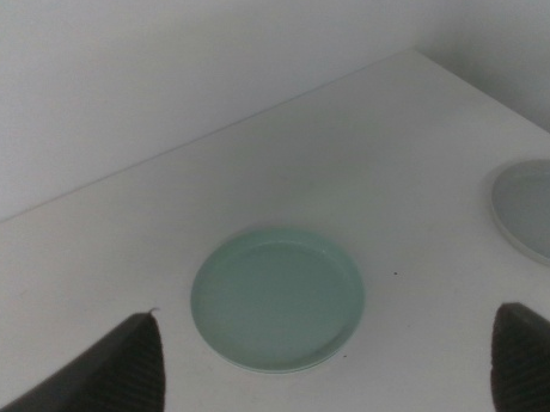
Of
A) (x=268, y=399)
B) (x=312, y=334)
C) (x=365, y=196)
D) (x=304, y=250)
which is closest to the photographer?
(x=268, y=399)

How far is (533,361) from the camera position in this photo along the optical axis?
0.094 m

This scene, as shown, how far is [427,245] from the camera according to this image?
0.640 metres

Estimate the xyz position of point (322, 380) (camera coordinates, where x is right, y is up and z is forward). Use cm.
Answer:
(4.7, -17.2, 53.0)

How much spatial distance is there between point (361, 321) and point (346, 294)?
0.115 ft

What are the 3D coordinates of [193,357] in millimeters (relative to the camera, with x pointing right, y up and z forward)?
(-82, -153, 552)

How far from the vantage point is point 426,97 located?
838 mm

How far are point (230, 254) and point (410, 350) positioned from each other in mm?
228

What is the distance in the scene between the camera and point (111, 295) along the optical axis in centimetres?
60.9

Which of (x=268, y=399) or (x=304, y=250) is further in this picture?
(x=304, y=250)

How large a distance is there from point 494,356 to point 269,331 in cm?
46.3

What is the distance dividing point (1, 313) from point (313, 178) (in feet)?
1.292

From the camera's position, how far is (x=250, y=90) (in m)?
0.787

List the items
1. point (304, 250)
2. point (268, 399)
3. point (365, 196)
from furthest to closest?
point (365, 196), point (304, 250), point (268, 399)

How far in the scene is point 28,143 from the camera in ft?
2.106

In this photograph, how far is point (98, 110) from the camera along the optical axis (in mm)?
666

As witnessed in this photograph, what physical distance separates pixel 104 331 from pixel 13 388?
0.094 meters

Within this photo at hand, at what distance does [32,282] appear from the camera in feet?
2.053

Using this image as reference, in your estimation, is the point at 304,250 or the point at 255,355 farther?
the point at 304,250

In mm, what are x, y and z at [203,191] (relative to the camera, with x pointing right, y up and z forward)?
(-92, 19, 713)

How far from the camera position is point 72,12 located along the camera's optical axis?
1.897 ft

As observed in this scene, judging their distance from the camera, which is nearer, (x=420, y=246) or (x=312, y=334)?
(x=312, y=334)

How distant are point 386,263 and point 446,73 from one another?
412 millimetres
